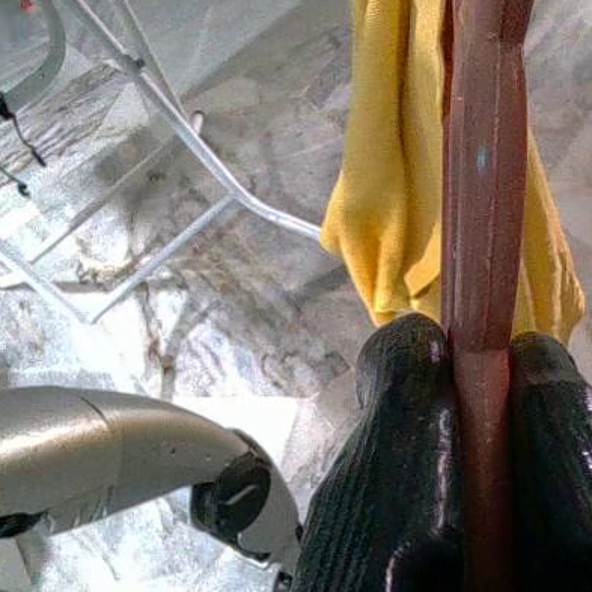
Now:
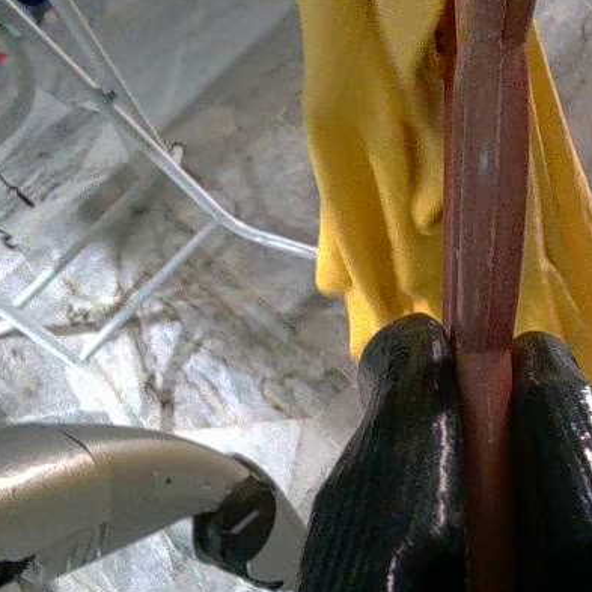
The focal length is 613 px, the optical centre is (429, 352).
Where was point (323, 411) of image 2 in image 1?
[320, 392]
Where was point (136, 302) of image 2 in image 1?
[146, 267]
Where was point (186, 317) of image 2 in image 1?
[193, 286]
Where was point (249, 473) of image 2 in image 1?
[248, 449]
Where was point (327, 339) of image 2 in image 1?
[330, 322]
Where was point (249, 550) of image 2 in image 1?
[242, 522]
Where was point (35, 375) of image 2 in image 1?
[41, 330]
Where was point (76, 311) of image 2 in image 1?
[85, 269]
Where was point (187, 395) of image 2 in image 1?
[189, 363]
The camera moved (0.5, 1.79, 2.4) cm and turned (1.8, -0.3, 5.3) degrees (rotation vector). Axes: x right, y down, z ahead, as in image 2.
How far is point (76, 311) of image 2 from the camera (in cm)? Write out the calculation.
Same point in image 1: (85, 269)
Lens distortion: small
With the camera's turn undone = (85, 269) rotated by (-1.8, 0.3, -5.3) degrees = (85, 320)
Parallax in x = 85 - 76 = 9 px, too small to triangulate
Depth: about 118.6 cm
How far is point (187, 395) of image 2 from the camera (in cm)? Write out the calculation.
Same point in image 1: (189, 363)
Lens distortion: small
With the camera's turn undone = (189, 363) rotated by (-1.8, 0.3, -5.3) degrees = (195, 404)
Parallax in y = 404 - 395 = 9 px, too small to triangulate
Depth: about 104.3 cm
